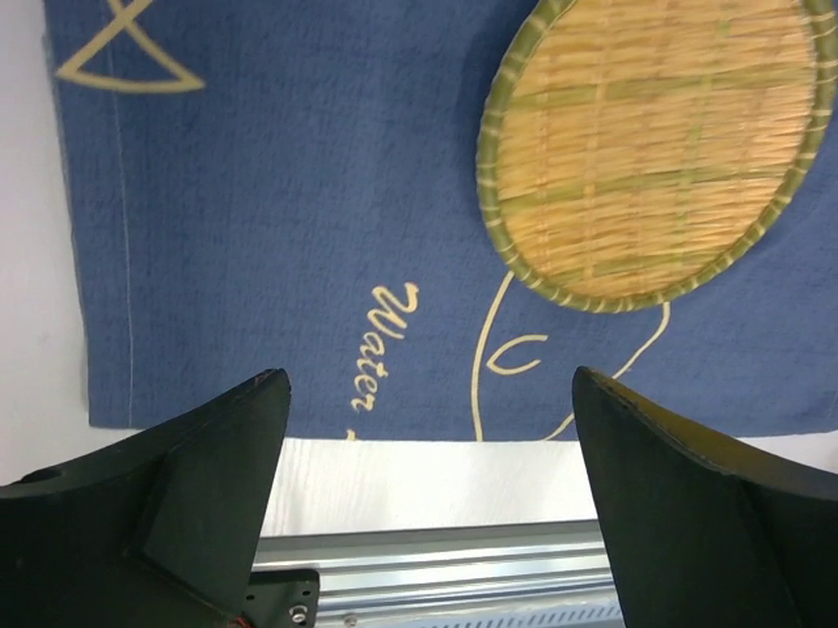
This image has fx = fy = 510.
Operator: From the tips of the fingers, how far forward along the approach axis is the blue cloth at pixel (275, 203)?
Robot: 10.8 centimetres
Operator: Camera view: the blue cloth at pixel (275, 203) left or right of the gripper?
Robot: left
